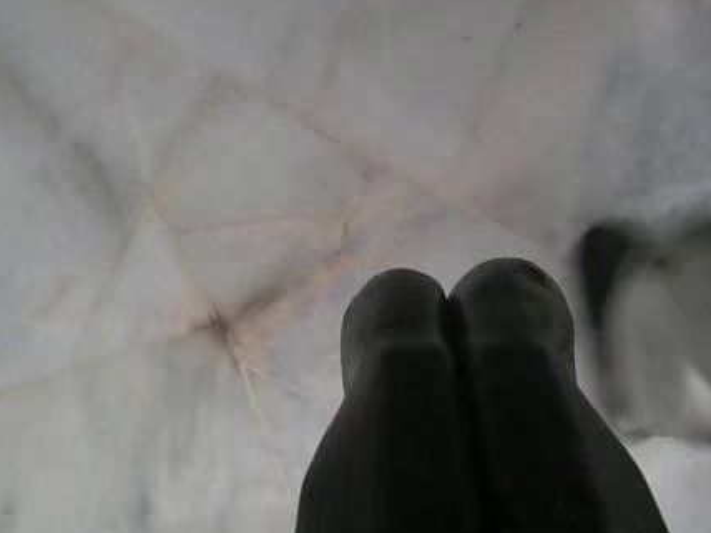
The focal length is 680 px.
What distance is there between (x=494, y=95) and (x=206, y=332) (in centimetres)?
35.1

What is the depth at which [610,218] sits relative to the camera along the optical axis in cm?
58.2

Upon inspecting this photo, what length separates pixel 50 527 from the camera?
2.371 feet

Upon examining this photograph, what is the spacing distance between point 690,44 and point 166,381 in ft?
1.886

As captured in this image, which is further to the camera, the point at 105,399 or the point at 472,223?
the point at 105,399

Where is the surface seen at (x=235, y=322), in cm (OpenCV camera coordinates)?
(-11.5, 5.5, 65.6)

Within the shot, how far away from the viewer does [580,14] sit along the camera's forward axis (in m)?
0.570

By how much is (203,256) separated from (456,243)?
24.1 centimetres

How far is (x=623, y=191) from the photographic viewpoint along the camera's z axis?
1.896 feet

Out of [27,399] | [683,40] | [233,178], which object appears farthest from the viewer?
[27,399]

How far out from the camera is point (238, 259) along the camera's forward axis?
0.648 metres

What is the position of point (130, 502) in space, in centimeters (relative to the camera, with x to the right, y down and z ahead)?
(-23.1, 24.3, 70.1)

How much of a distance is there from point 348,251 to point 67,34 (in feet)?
1.113

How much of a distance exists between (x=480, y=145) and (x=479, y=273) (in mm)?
521

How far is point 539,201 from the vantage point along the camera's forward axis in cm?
59.1

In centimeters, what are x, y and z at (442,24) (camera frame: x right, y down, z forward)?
(7.7, -21.3, 59.0)

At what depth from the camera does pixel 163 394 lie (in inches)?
26.74

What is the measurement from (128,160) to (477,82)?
1.105 feet

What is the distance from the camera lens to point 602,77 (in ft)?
1.876

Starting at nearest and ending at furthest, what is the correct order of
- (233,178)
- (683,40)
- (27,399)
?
(683,40) < (233,178) < (27,399)

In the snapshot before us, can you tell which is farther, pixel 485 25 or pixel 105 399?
pixel 105 399

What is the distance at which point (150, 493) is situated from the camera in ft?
2.281

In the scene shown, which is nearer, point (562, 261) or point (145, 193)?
point (562, 261)
